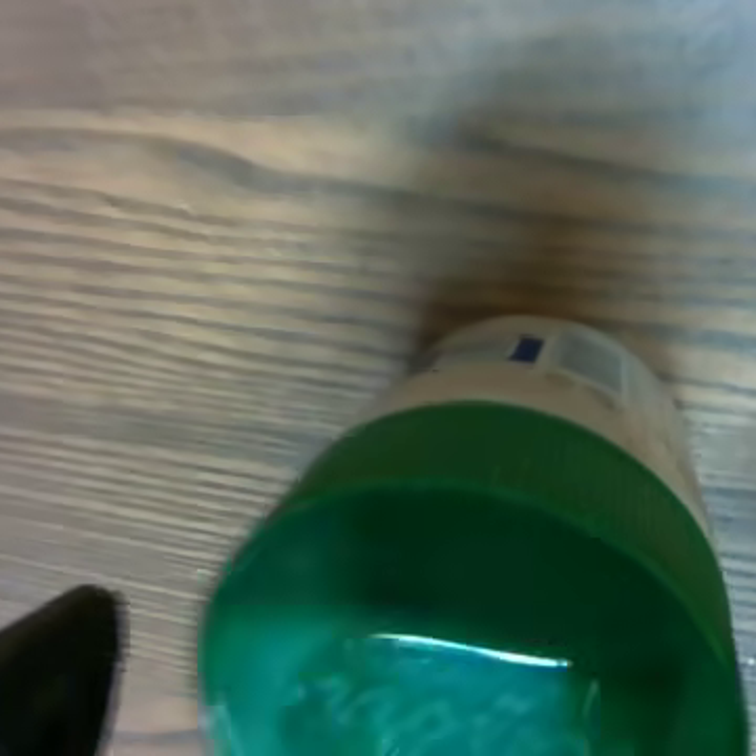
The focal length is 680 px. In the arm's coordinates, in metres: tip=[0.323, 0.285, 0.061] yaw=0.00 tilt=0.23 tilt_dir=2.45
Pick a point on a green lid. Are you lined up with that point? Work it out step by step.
Green lid: pixel (469, 605)
Where the gripper would land: (458, 624)
Offset right in the picture ≈ 0.005 m
Offset up in the picture ≈ 0.018 m
Picture right, in the arm's axes = (cos(yaw), sin(yaw)) = (cos(0.00), sin(0.00)) = (1.000, 0.000)
Picture up, in the arm's axes = (-sin(yaw), cos(yaw)) = (0.000, 1.000)
Move = offset right × picture right + offset up × picture up = 0.005 × (1.000, 0.000) + 0.018 × (0.000, 1.000) = (0.005, 0.018) m
New position = tip + move = (0.323, 0.285) + (0.005, 0.018) = (0.328, 0.303) m
Distance to move = √(0.005² + 0.018²) = 0.019 m
Lined up (within 0.02 m)? 0.019 < 0.02, so yes
